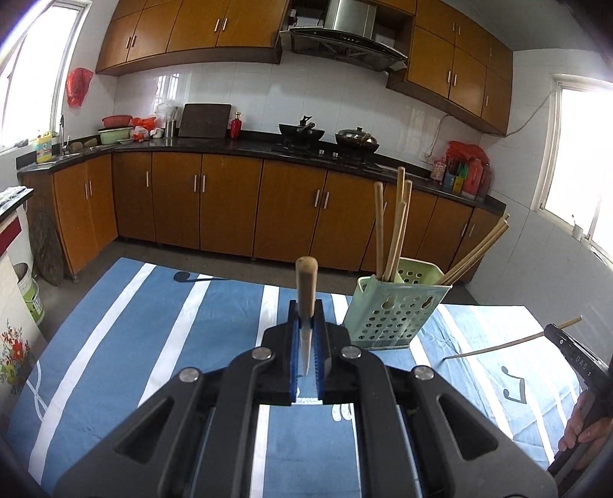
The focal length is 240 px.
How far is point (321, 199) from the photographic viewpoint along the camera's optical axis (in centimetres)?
143.1

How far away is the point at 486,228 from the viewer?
1.56 metres

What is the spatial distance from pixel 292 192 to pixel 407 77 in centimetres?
119.8

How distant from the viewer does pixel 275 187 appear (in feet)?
4.53

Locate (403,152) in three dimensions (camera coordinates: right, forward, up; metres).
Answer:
(0.866, 1.831, 0.866)

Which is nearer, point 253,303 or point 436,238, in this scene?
point 253,303

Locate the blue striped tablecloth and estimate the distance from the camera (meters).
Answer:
(153, 326), 0.300 meters

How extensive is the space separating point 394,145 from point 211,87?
1642 millimetres

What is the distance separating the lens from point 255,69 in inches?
57.57

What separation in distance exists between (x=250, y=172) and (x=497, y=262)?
2053mm

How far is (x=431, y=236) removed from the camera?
1.58m

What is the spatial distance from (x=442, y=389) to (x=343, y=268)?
5.469 ft

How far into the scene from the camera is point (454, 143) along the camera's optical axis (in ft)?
5.61

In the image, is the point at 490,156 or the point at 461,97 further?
the point at 490,156

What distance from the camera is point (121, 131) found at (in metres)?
1.33

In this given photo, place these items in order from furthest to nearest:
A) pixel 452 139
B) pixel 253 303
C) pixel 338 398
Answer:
pixel 452 139
pixel 253 303
pixel 338 398

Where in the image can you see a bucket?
(30, 295)

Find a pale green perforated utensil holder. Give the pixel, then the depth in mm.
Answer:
(394,312), 313 mm

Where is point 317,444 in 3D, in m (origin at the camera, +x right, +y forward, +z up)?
(0.014, 0.205, -0.228)

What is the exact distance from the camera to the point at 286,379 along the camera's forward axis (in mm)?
65
